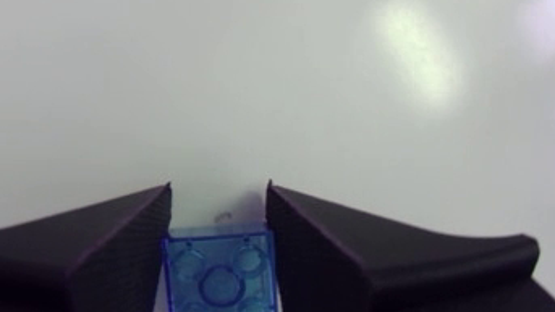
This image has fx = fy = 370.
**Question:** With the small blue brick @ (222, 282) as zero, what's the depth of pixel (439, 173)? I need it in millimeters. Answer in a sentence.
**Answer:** The camera's distance to pixel (439, 173) is greater than its distance to the small blue brick @ (222, 282) by 36 mm.

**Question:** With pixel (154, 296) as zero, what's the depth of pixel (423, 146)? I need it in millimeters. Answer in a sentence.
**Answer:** The camera's distance to pixel (423, 146) is greater than its distance to pixel (154, 296) by 40 mm.

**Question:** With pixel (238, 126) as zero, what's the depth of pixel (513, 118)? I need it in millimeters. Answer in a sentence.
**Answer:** The camera's distance to pixel (513, 118) is greater than its distance to pixel (238, 126) by 27 mm.

